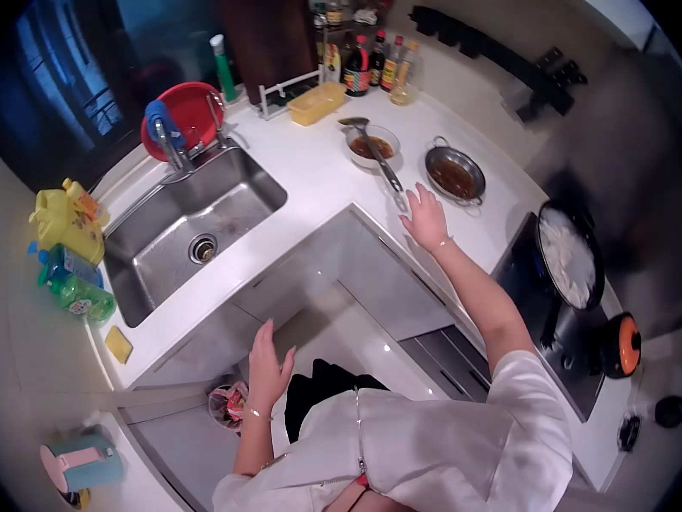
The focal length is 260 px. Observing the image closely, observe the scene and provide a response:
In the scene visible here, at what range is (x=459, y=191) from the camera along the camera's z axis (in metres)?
0.724

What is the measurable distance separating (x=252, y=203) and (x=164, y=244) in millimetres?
373

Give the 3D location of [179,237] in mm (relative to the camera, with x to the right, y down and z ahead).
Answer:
(-589, -71, 822)

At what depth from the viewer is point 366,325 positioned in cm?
140.0

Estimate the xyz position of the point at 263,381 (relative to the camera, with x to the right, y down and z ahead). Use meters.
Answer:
(-0.131, 0.212, 0.393)

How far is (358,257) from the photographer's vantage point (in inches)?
39.01

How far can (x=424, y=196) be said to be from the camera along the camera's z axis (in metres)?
0.514

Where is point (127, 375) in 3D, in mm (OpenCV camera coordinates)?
(-537, 297, 439)

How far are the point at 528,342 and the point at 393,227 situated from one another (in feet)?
1.479

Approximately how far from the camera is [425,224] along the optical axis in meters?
0.495

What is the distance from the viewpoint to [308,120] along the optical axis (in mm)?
799

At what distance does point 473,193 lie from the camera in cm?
73.0

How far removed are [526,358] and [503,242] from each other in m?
0.530

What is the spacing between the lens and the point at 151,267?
77.2cm

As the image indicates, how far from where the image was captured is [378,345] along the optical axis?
4.522 ft

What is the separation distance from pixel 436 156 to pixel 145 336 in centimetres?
94.0
